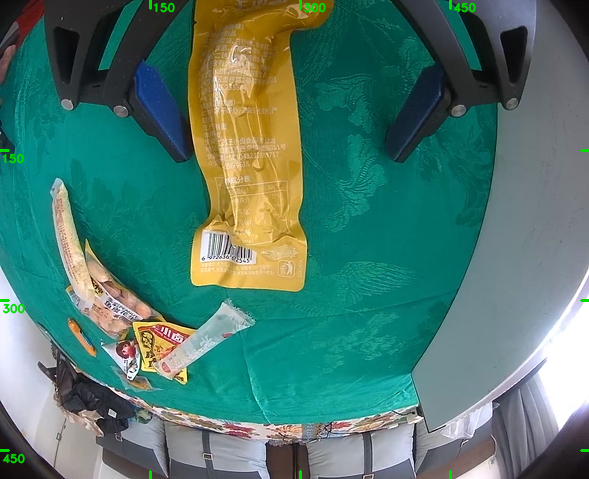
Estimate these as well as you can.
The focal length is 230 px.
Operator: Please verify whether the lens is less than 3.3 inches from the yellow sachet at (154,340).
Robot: no
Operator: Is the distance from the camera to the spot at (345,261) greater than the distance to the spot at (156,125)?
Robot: yes
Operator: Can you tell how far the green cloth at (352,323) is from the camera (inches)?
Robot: 6.8
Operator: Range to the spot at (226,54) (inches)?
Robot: 2.8
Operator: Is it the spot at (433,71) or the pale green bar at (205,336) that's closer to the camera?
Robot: spot at (433,71)
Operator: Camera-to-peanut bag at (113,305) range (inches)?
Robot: 5.4
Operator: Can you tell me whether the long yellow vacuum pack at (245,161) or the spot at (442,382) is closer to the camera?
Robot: long yellow vacuum pack at (245,161)
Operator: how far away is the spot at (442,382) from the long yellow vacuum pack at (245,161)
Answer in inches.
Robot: 10.8
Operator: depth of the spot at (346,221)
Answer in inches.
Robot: 5.2
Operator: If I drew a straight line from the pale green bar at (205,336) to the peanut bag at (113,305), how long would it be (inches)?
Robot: 3.4
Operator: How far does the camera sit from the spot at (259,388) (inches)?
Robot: 9.3
